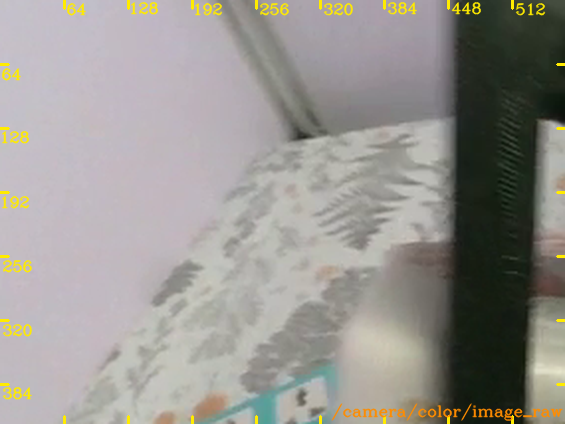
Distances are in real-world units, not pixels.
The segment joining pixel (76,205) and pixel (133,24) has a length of 17.1 cm.
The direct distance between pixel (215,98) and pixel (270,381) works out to 34.5 cm.
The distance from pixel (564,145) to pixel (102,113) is 37.6 cm.
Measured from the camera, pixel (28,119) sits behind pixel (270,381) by 9.4 cm.
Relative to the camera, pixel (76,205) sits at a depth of 71.1 cm.
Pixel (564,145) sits 63.7 cm from the camera.
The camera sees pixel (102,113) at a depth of 73.6 cm.
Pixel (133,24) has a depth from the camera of 76.9 cm.
